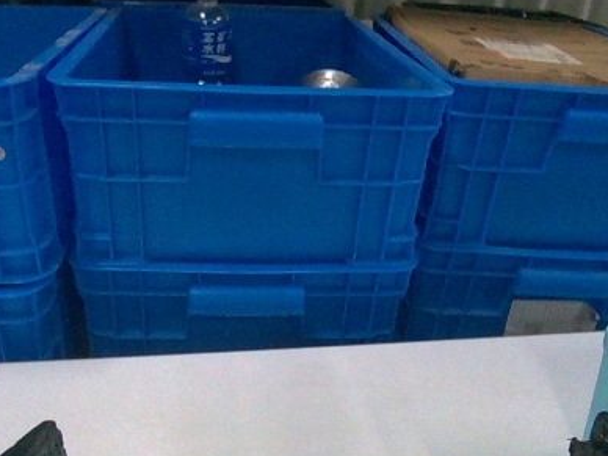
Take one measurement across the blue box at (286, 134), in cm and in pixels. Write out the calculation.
Actual size ≈ 29.3 cm
Edges: (68, 134), (434, 134)
Size in pixels = 434 - 68 = 366 px
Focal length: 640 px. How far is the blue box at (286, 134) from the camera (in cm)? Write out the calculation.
Depth = focal length · actual size / size in pixels = 640 · 29.3 / 366 = 51.2 cm
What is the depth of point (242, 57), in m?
0.85
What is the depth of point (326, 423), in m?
0.47
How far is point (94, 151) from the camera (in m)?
0.50
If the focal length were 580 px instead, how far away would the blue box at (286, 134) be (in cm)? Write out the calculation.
Depth = focal length · actual size / size in pixels = 580 · 29.3 / 366 = 46.4 cm
